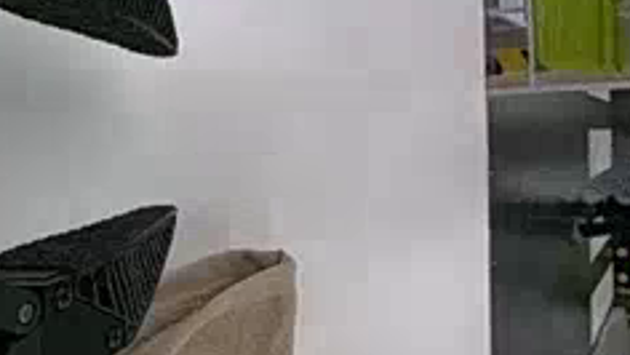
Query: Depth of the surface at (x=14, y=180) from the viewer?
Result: The surface at (x=14, y=180) sits about 21.1 cm away.
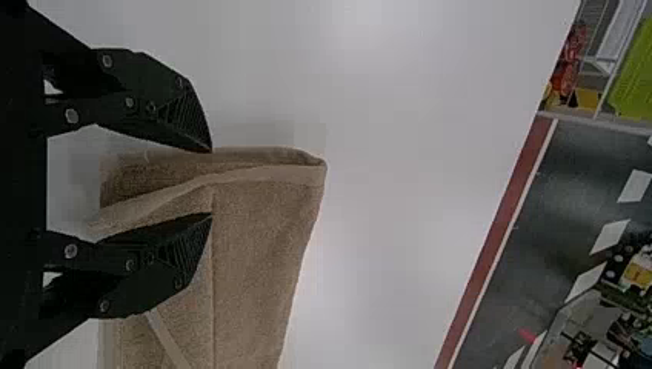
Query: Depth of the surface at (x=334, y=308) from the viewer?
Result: The surface at (x=334, y=308) sits about 38.0 cm away.
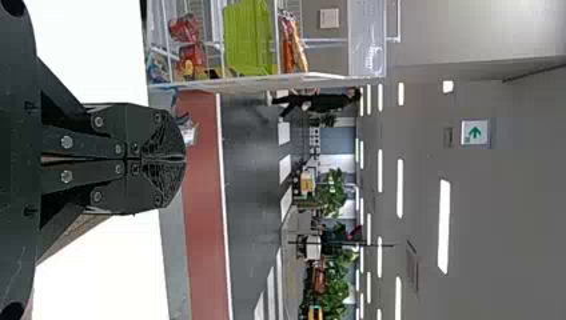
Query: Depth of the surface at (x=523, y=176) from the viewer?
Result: The surface at (x=523, y=176) sits about 232.6 cm away.
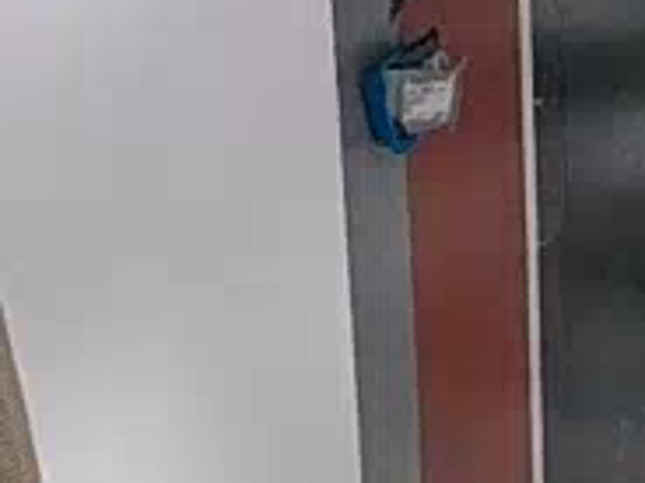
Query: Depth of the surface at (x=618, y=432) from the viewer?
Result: The surface at (x=618, y=432) sits about 396.1 cm away.
